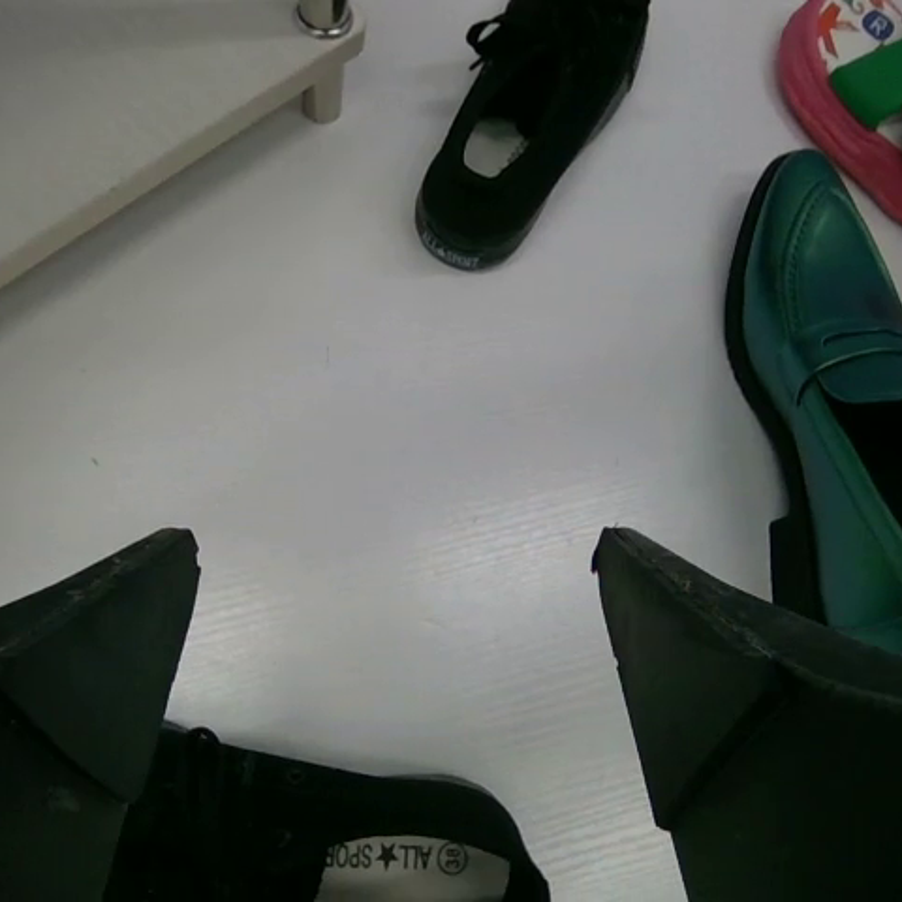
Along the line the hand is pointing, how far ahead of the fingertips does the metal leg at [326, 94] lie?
34cm

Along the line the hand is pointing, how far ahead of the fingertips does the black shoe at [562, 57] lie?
34cm

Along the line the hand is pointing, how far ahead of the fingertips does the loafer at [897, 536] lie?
9cm

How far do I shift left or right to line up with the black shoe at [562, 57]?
8cm right

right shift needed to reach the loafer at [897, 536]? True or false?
true

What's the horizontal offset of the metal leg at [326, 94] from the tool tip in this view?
5cm left

